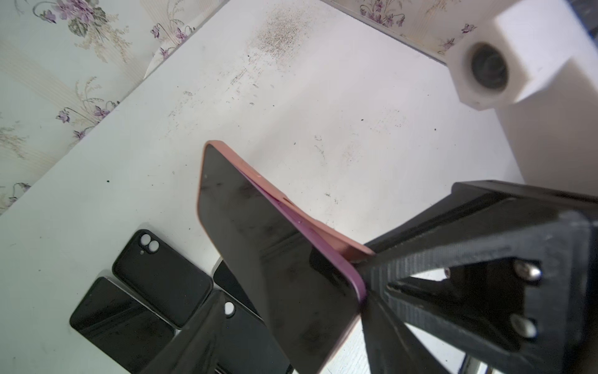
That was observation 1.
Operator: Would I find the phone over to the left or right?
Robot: left
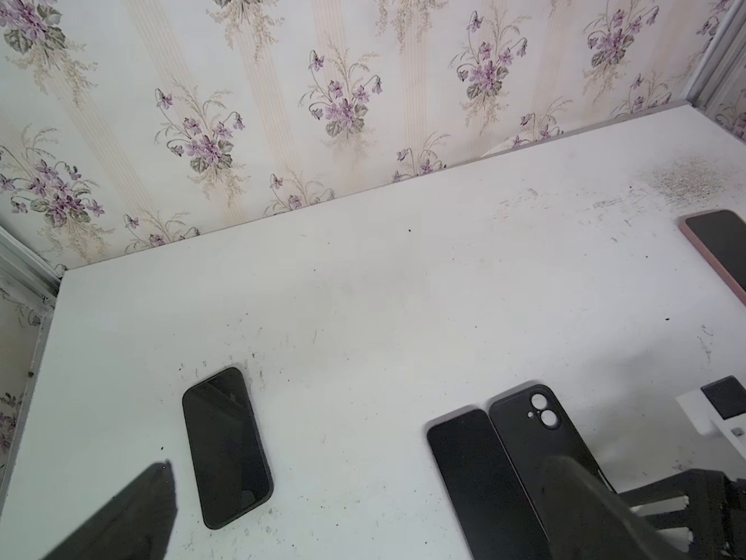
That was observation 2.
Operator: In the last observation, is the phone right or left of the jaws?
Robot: left
